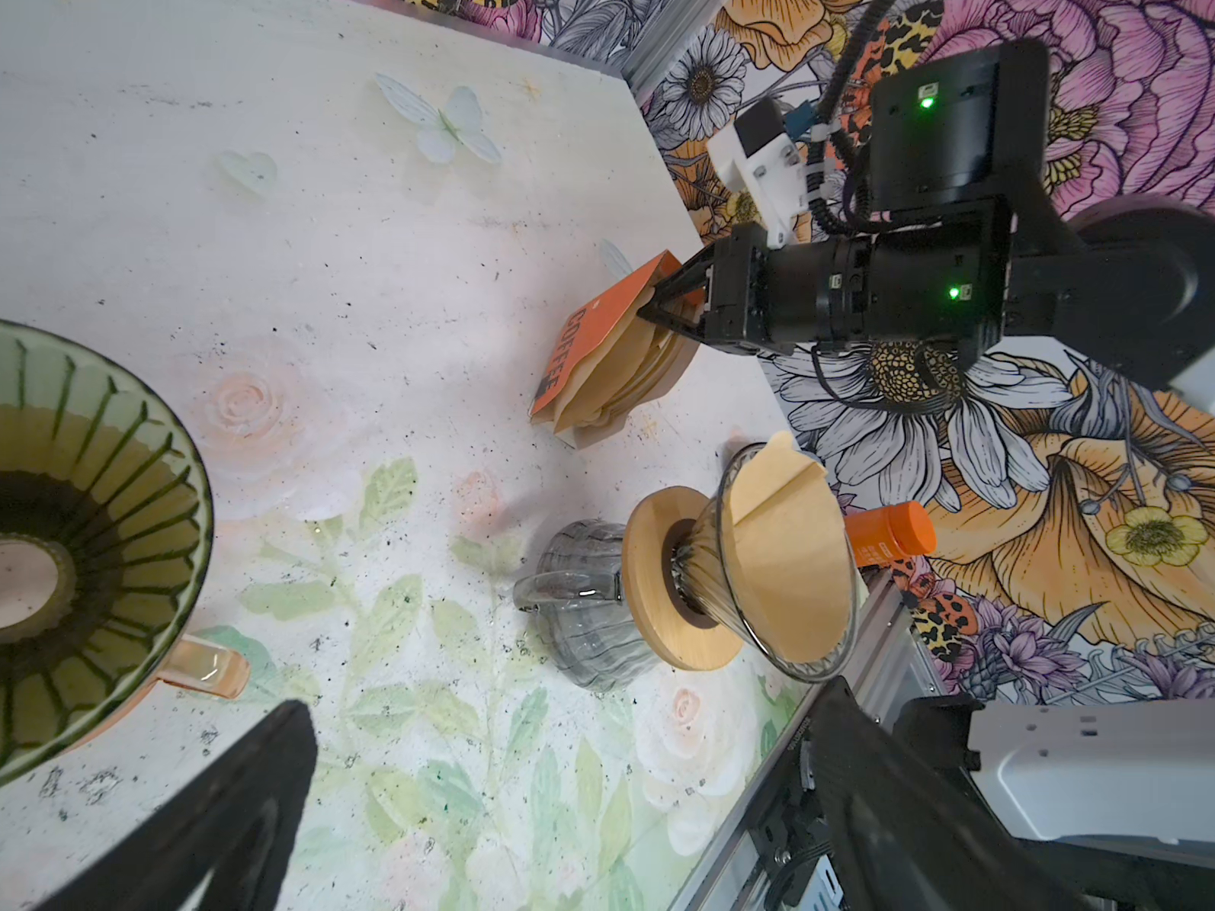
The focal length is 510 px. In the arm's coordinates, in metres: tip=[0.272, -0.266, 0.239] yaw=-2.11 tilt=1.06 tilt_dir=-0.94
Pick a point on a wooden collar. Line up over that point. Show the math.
Wooden collar: pixel (652, 576)
Spot straight below the gripper: (307, 726)
Offset right in the image ≈ 0.142 m
Offset up in the image ≈ 0.066 m
Image right, in the arm's axes = (cos(yaw), sin(yaw)) = (cos(-2.11), sin(-2.11)) = (-0.513, -0.858)
Image up, in the arm's axes = (-sin(yaw), cos(yaw)) = (0.858, -0.513)
Move = offset right × image right + offset up × image up = 0.142 × (-0.513, -0.858) + 0.066 × (0.858, -0.513) = (-0.016, -0.156) m
Target = tip + move = (0.272, -0.266) + (-0.016, -0.156) = (0.256, -0.422) m
Length of the move = √((-0.016)² + (-0.156)²) = 0.157 m
Lined up already (within 0.02 m)? 0.157 ≥ 0.02, so no
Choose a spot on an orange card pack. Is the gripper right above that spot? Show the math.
Orange card pack: pixel (594, 338)
Spot straight below the gripper: (307, 726)
Offset right in the image ≈ 0.144 m
Offset up in the image ≈ 0.247 m
Image right, in the arm's axes = (cos(yaw), sin(yaw)) = (cos(-2.11), sin(-2.11)) = (-0.513, -0.858)
Image up, in the arm's axes = (-sin(yaw), cos(yaw)) = (0.858, -0.513)
Move = offset right × image right + offset up × image up = 0.144 × (-0.513, -0.858) + 0.247 × (0.858, -0.513) = (0.138, -0.250) m
Target = tip + move = (0.272, -0.266) + (0.138, -0.250) = (0.410, -0.516) m
Length of the move = √(0.138² + (-0.250)²) = 0.286 m
Lined up (within 0.02 m)? 0.286 ≥ 0.02, so no
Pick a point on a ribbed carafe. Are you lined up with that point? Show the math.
Ribbed carafe: pixel (582, 608)
Spot straight below the gripper: (307, 726)
Offset right in the image ≈ 0.130 m
Offset up in the image ≈ 0.057 m
Image right, in the arm's axes = (cos(yaw), sin(yaw)) = (cos(-2.11), sin(-2.11)) = (-0.513, -0.858)
Image up, in the arm's axes = (-sin(yaw), cos(yaw)) = (0.858, -0.513)
Move = offset right × image right + offset up × image up = 0.130 × (-0.513, -0.858) + 0.057 × (0.858, -0.513) = (-0.018, -0.141) m
Target = tip + move = (0.272, -0.266) + (-0.018, -0.141) = (0.254, -0.407) m
Length of the move = √((-0.018)² + (-0.141)²) = 0.142 m
Lined up (within 0.02 m)? 0.142 ≥ 0.02, so no
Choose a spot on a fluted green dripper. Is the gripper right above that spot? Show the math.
Fluted green dripper: pixel (91, 441)
Spot straight below the gripper: (307, 726)
Offset right in the image ≈ -0.096 m
Offset up in the image ≈ 0.069 m
Image right, in the arm's axes = (cos(yaw), sin(yaw)) = (cos(-2.11), sin(-2.11)) = (-0.513, -0.858)
Image up, in the arm's axes = (-sin(yaw), cos(yaw)) = (0.858, -0.513)
Move = offset right × image right + offset up × image up = -0.096 × (-0.513, -0.858) + 0.069 × (0.858, -0.513) = (0.108, 0.047) m
Target = tip + move = (0.272, -0.266) + (0.108, 0.047) = (0.380, -0.219) m
Length of the move = √(0.108² + 0.047²) = 0.118 m
Lined up (within 0.02 m)? 0.118 ≥ 0.02, so no
